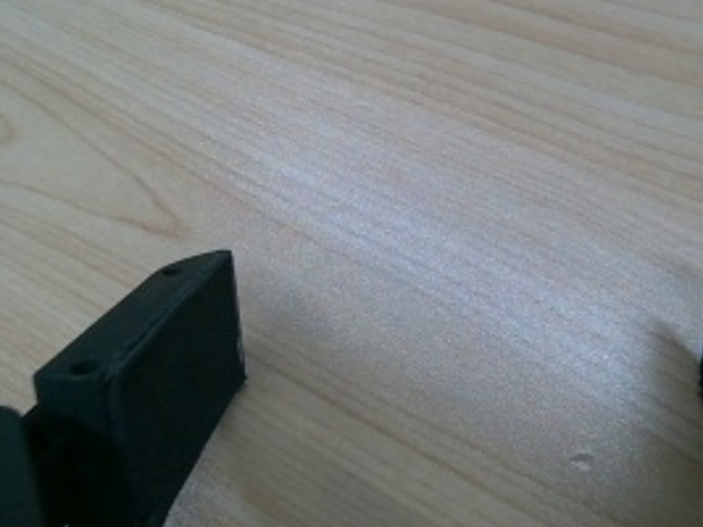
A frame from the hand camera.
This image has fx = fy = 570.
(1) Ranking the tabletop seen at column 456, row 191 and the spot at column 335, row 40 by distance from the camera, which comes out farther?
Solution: the spot at column 335, row 40
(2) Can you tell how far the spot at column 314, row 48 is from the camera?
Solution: 5.5 inches
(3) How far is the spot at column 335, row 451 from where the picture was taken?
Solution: 3.9 inches
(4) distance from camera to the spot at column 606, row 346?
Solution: 3.9 inches
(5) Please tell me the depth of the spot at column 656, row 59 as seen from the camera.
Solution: 5.0 inches
